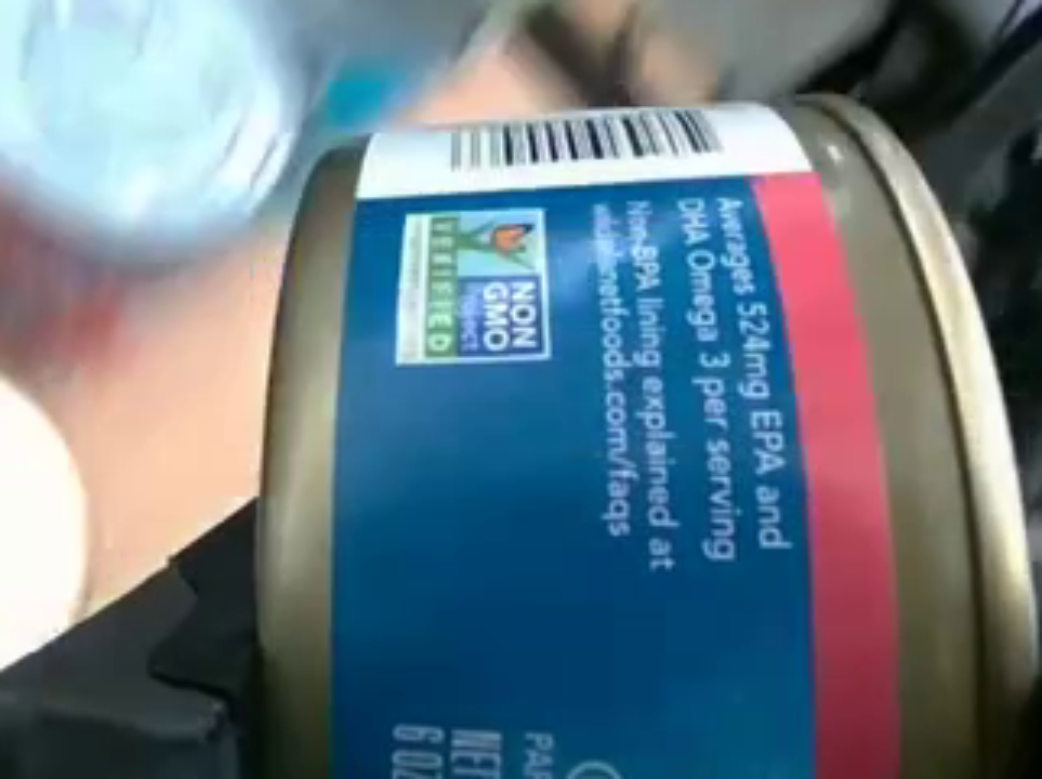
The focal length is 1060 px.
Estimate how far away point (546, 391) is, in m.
0.07
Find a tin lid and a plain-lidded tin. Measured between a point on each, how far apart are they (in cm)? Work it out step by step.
Tin lid: pixel (108, 63), depth: about 22.6 cm
Plain-lidded tin: pixel (647, 605), depth: about 6.4 cm
Difference in the image plane: about 11.3 cm
Depth difference = 22.6 - 6.4 = 16.2 cm
Total distance = sqrt(difference in the image plane^2 + depth difference^2) = sqrt(11.3^2 + 16.2^2) = 19.8 cm
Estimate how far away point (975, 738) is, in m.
0.06
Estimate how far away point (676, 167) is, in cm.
8.3
